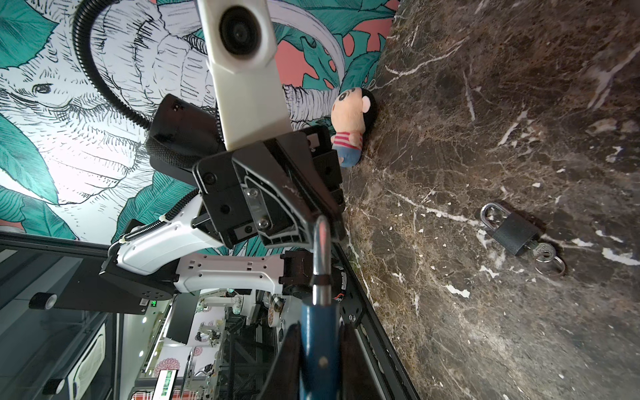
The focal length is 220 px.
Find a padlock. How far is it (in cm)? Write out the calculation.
Position in the image: (514, 232)
Edge pixels: (483, 207), (528, 244)
Size in the image = √((528 - 483)² + (244 - 207)²) = 58 px
True size ≈ 6.0 cm
Distance = focal length × true size / size in the image = 220 × 6.0 / 58 = 22.8 cm
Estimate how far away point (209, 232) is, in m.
0.285
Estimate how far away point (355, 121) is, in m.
0.516
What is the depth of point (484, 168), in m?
0.274
